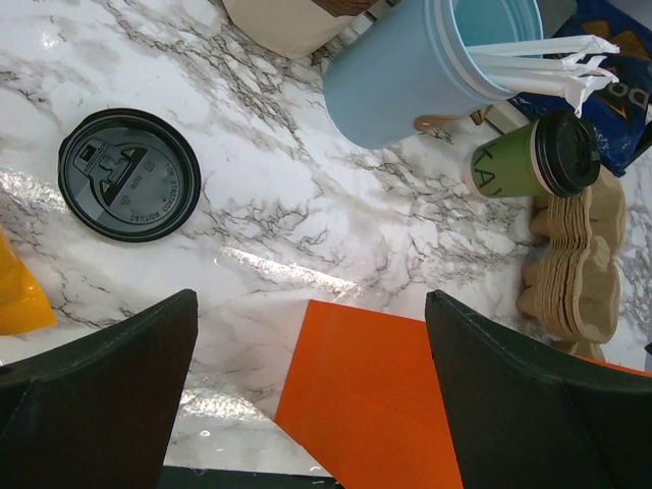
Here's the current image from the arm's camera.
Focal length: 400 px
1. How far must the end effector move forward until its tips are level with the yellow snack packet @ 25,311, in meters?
0.041
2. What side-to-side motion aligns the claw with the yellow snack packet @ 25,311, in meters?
left by 0.173
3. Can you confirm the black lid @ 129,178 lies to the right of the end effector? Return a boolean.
False
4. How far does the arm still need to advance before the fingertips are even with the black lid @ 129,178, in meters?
0.142
